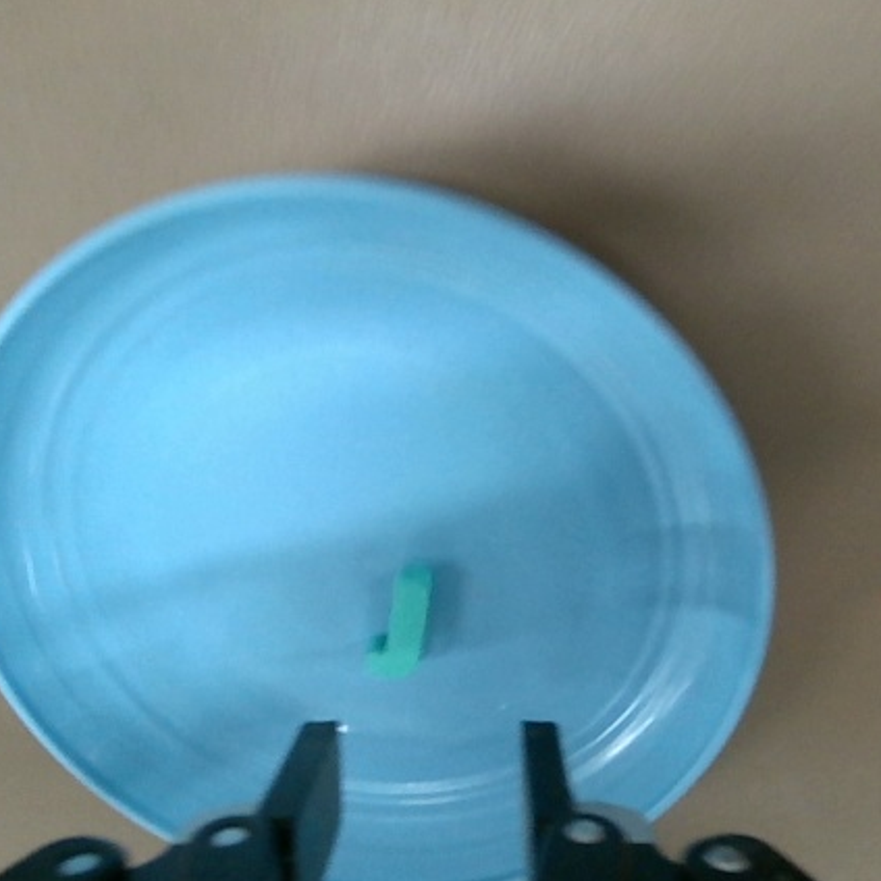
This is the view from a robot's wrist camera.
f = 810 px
The fingertips would come level with the blue plate @ column 279, row 391 after a forward move of 0.03 m.
In the end effector frame, the vertical misalignment between the approach axis and the blue plate @ column 279, row 391 is 0.08 m up.
Relative to the end effector, the blue plate @ column 279, row 391 falls on the left.
